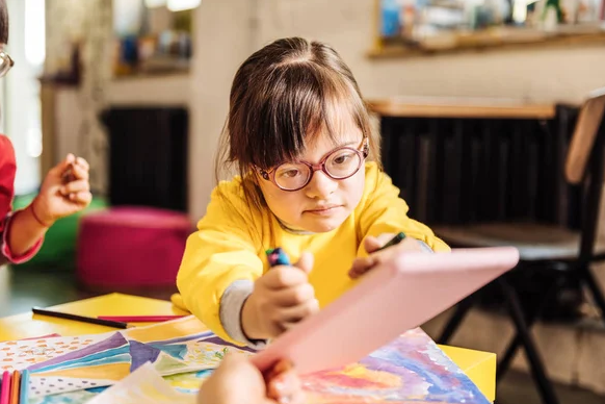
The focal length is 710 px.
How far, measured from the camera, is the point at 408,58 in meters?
2.50

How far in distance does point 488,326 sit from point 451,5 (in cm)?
108

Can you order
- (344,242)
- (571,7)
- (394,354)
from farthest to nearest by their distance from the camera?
1. (571,7)
2. (344,242)
3. (394,354)

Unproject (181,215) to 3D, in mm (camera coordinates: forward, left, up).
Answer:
(3615, 619, -66)

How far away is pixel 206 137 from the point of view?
3594 millimetres

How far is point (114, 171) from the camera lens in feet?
14.4

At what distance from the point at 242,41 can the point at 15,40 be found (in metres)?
3.18

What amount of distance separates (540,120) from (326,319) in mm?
1719

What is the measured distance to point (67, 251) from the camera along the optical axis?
3740 mm

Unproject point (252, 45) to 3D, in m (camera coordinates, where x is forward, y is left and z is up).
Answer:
(3.36, 0.24, 0.74)

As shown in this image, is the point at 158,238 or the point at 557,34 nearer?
the point at 557,34

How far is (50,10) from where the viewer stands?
5236mm

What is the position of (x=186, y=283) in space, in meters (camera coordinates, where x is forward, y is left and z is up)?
(0.74, 0.12, -0.09)

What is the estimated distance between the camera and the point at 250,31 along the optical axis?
132 inches

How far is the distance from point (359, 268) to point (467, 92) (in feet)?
5.90

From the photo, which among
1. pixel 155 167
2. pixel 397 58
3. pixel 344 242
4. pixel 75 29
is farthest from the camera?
pixel 75 29

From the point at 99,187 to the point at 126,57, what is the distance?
972 millimetres

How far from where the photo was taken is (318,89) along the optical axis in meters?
0.77

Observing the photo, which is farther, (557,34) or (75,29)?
(75,29)

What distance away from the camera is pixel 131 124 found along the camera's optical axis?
417 cm

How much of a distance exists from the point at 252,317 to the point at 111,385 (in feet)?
0.50

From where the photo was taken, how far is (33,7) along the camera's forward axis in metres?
5.86

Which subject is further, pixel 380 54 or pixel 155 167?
pixel 155 167
